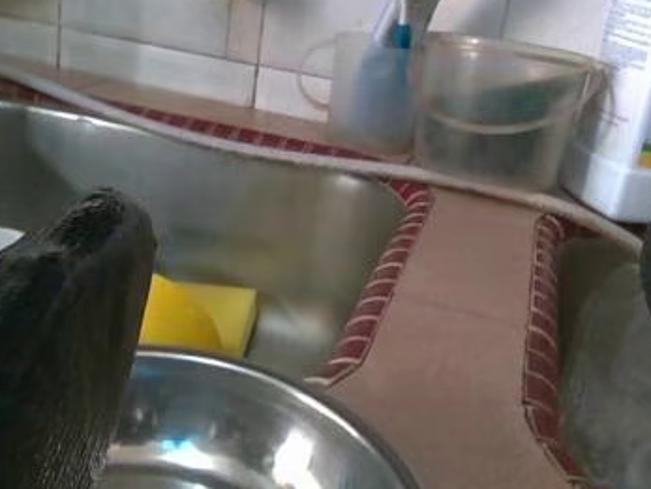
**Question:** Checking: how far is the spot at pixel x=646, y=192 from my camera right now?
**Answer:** It's 47.4 centimeters away.

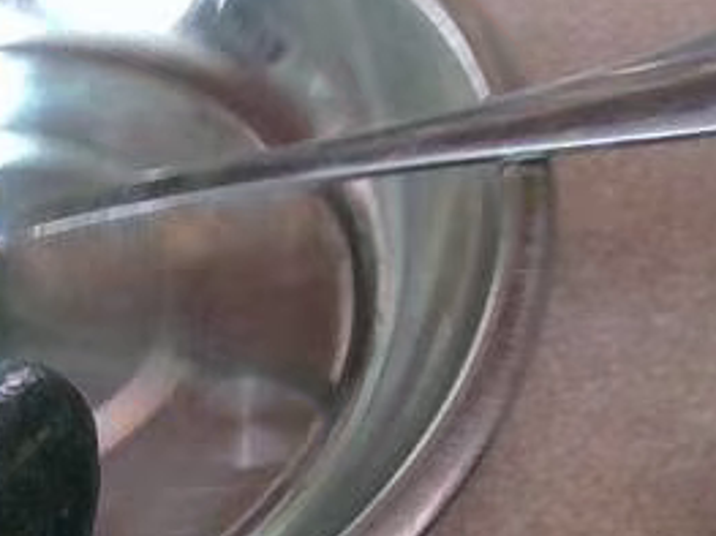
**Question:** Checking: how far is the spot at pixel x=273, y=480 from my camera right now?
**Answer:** It's 14.1 centimeters away.

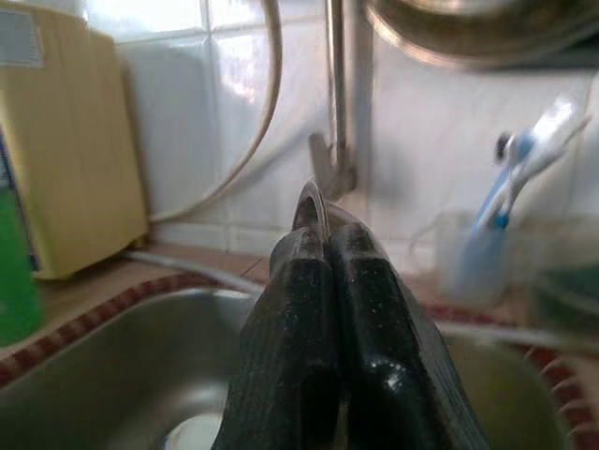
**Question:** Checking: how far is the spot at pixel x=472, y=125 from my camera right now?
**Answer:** It's 36.3 centimeters away.

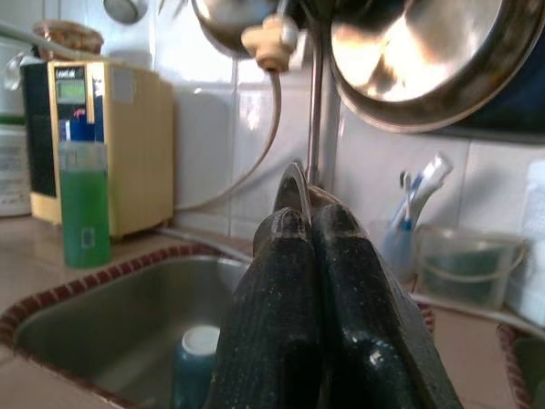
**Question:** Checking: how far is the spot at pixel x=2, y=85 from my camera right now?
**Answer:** It's 67.8 centimeters away.

